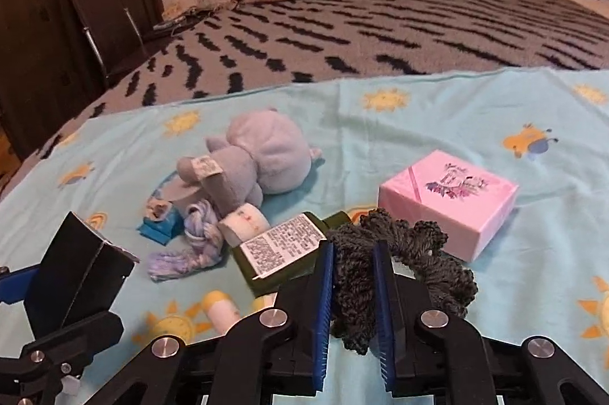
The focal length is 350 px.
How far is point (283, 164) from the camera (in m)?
0.28
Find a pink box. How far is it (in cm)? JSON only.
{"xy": [467, 199], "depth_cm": 21.5}
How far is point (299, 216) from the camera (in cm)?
23.9
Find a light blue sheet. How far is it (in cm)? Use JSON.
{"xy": [537, 266], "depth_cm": 19.3}
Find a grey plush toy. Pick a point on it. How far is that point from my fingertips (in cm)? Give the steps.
Where the fingertips would meet: at (351, 264), depth ≈ 12.9 cm
Grey plush toy: at (262, 156), depth ≈ 26.6 cm
Ahead = object depth − fingertip depth = 26.6 − 12.9 = 13.7 cm
Right of the fingertips ≈ -6.7 cm
Down from the fingertips ≈ -4.5 cm
Total distance = √(ahead² + right² + down²) = √(13.7² + (-6.7)² + (-4.5)²) = 15.9 cm
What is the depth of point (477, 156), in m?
0.30
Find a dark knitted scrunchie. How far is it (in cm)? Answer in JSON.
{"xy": [417, 245], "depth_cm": 14.8}
